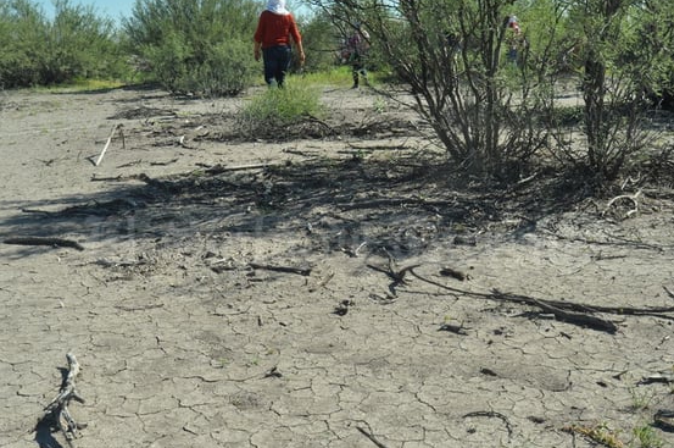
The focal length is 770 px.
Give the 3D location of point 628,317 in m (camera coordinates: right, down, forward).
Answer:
(1.61, 0.52, 4.25)

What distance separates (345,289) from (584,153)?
3833 mm

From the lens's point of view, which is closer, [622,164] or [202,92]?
[622,164]

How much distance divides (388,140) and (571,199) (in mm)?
3962

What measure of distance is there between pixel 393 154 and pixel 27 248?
430cm

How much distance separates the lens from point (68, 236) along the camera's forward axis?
6037 millimetres

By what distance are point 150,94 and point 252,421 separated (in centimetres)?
1540

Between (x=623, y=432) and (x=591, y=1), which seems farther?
(x=591, y=1)

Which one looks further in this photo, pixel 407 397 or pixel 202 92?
pixel 202 92

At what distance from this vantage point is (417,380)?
3627 mm

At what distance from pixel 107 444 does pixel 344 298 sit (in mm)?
1931

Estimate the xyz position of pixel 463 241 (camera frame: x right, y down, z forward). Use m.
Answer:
(0.93, 0.13, 5.68)

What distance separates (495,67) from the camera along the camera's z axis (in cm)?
672

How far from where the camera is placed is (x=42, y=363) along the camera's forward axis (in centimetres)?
387

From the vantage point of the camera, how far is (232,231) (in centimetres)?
604

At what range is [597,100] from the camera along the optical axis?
6562 mm

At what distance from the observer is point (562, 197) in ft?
21.5

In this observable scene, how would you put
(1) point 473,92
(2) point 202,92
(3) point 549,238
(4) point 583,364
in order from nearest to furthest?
(4) point 583,364, (3) point 549,238, (1) point 473,92, (2) point 202,92

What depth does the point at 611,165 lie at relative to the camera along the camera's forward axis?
6632 millimetres

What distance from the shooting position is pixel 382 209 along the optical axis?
6.47 meters

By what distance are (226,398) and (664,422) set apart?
188cm

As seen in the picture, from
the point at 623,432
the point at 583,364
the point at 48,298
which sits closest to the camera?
the point at 623,432

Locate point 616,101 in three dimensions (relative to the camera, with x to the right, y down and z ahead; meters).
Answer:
(2.36, -1.03, 6.56)
